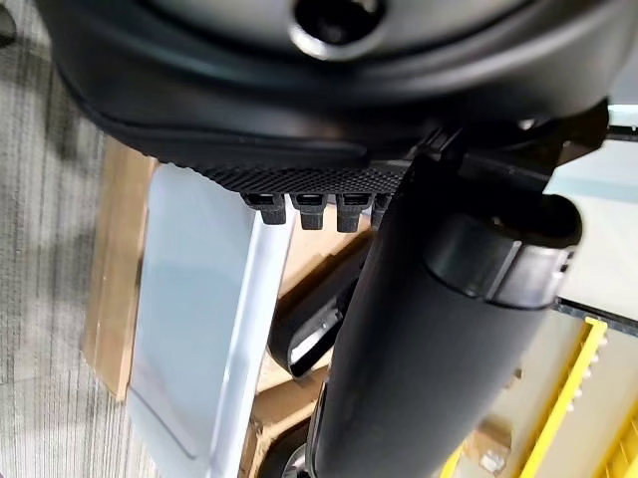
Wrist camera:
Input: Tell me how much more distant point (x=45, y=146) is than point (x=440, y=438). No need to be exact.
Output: 376 mm
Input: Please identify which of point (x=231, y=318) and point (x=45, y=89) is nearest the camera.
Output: Point (x=231, y=318)
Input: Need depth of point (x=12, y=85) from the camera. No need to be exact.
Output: 402 mm
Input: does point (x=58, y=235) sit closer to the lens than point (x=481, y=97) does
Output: No
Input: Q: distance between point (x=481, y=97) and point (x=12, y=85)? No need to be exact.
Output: 627 mm
